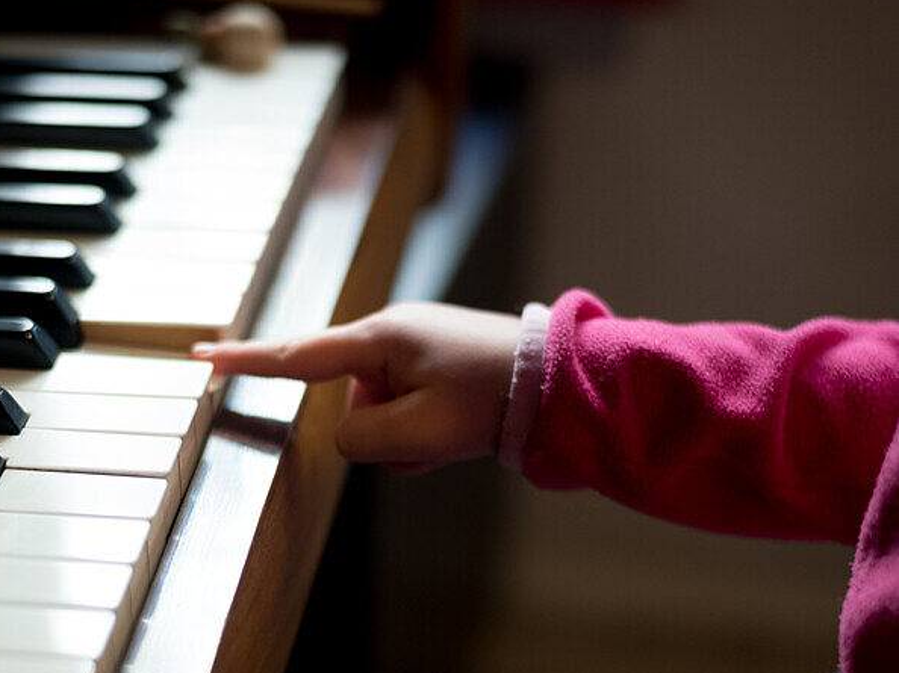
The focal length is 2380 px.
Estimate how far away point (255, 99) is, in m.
0.940
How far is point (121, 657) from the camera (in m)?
0.689
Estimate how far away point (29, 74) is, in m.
0.936
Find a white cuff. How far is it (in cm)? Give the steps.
Position in the image: (524, 384)
Opposite edges: (510, 468), (538, 303)
Size in pixels = sqrt((538 - 510)^2 + (468 - 303)^2) = 167 px
Actual size: about 5.7 cm
Distance = focal length * actual size / size in pixels = 2380 * 5.7 / 167 = 81.2 cm
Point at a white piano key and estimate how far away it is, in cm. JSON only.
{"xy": [114, 248], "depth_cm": 84.3}
